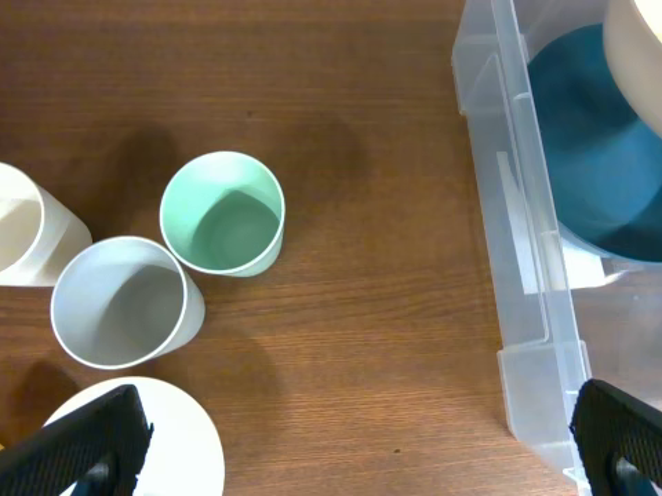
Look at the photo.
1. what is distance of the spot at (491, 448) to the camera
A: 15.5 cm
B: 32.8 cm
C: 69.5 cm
B
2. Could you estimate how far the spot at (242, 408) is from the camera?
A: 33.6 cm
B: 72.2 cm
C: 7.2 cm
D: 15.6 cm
A
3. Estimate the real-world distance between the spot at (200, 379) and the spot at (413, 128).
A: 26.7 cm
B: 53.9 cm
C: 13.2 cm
A
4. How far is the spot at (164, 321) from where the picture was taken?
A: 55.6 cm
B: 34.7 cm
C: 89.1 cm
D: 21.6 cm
B
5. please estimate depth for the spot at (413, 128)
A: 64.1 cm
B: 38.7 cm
B
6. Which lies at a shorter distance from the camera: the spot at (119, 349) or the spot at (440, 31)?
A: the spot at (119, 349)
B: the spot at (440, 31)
A
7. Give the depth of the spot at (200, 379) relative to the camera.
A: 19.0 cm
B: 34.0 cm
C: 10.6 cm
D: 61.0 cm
B
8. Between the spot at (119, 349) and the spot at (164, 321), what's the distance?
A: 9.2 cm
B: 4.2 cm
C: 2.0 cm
B
